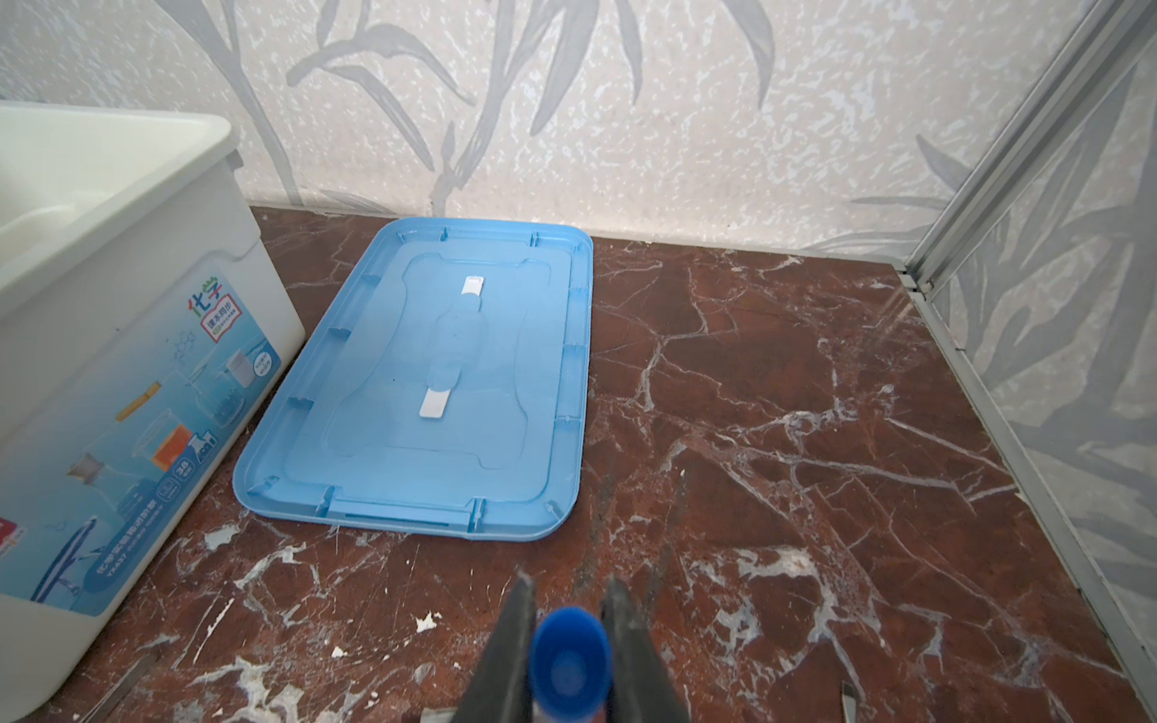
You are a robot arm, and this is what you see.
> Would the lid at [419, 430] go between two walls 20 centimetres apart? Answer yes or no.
No
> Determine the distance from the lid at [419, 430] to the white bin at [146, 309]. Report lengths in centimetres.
17.2
